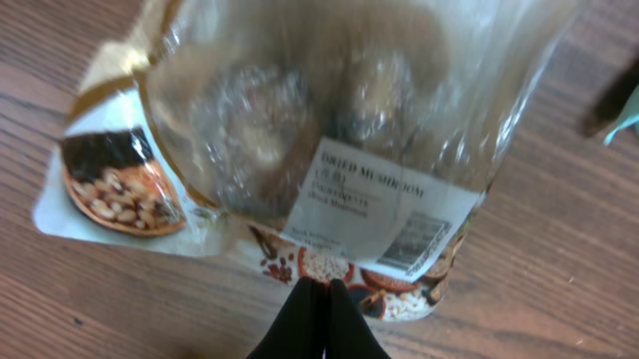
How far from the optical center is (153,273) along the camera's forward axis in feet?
0.54

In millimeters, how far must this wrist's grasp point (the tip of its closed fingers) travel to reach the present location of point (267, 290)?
67

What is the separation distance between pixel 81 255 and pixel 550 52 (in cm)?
22.5

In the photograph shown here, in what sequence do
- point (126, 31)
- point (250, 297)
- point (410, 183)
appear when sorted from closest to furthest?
point (410, 183)
point (126, 31)
point (250, 297)

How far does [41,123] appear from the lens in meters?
0.14

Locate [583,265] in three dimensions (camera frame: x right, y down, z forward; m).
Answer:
(0.103, 0.034, 0.126)

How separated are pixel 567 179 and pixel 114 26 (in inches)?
7.14

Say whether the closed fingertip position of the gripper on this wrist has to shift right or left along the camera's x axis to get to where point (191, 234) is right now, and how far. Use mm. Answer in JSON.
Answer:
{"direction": "left", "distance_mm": 42}

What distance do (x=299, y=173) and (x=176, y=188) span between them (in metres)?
0.04

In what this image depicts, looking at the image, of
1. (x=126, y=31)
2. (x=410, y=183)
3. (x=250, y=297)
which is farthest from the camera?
(x=250, y=297)

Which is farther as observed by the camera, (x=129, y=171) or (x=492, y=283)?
(x=492, y=283)

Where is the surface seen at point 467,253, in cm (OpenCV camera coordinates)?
(6.0, 3.0, 13.2)

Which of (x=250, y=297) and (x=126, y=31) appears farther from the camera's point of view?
(x=250, y=297)

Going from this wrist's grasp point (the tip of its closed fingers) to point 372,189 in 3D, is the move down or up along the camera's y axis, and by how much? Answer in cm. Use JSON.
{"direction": "up", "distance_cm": 3.1}

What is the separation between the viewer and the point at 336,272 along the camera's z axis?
110 mm

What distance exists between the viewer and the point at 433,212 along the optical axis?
9.1cm

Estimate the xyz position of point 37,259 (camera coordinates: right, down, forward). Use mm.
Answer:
(-153, 43, 173)

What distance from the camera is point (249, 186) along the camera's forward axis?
9.3 cm

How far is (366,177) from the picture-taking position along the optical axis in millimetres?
87

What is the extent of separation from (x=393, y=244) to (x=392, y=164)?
0.03 m

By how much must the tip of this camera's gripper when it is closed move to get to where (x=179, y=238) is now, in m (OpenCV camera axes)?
(-0.046, -0.014, 0.012)

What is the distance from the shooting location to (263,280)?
154 millimetres

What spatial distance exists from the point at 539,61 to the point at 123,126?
0.14m

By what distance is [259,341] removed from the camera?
16.7 cm

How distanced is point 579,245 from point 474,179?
0.07m

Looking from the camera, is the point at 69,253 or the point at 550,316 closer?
the point at 550,316

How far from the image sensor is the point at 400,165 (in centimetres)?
8.6
